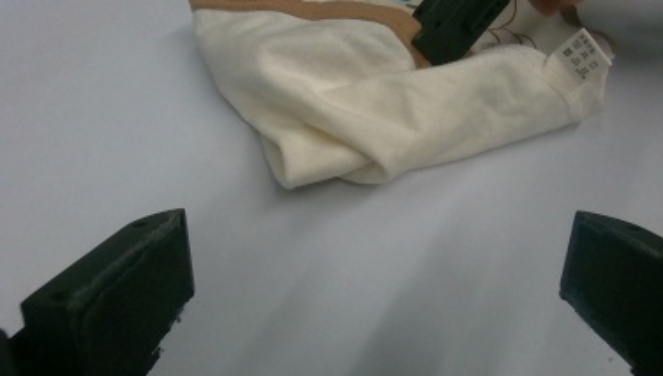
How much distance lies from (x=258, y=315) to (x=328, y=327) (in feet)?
0.081

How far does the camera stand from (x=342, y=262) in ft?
0.473

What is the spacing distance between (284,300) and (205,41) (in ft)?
0.377

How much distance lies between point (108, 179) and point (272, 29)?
89mm

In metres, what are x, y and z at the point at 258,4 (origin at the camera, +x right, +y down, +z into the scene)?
(-0.031, -0.079, 0.167)

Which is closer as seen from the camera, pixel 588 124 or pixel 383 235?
pixel 383 235

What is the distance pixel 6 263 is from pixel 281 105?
0.111m

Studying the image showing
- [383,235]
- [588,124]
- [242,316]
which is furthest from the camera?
[588,124]

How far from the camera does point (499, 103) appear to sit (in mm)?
164

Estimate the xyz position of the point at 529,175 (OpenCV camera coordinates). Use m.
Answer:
(0.091, -0.006, 0.173)

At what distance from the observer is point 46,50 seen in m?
0.190

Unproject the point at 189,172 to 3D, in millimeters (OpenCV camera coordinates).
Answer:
(-58, -6, 160)

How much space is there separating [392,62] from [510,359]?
0.390 ft

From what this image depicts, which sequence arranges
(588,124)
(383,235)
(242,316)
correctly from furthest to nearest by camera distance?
(588,124) → (383,235) → (242,316)

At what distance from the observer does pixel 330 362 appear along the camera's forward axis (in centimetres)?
12.5

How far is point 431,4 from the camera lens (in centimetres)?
16.3

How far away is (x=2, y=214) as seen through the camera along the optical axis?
0.144 metres

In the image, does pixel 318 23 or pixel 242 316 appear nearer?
pixel 242 316

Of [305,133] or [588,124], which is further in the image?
[588,124]

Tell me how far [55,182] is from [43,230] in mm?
21

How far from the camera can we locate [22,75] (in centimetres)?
18.0

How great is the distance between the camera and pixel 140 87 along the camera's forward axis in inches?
7.16

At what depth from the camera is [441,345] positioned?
0.131 meters
